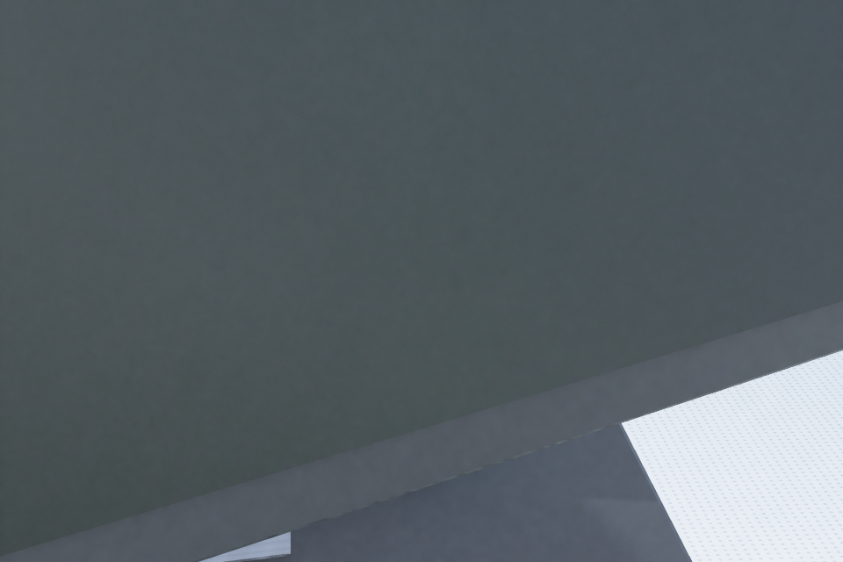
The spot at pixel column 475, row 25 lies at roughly 0.31 meters from the camera.
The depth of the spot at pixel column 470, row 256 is 0.32 meters.
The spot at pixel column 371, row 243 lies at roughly 0.30 meters from the camera.
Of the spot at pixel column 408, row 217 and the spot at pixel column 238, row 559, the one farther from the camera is the spot at pixel column 238, row 559.
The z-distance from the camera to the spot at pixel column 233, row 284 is 0.29 meters.
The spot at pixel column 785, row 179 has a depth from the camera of 0.37 meters.
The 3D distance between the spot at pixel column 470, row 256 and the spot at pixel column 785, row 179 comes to 0.08 meters.
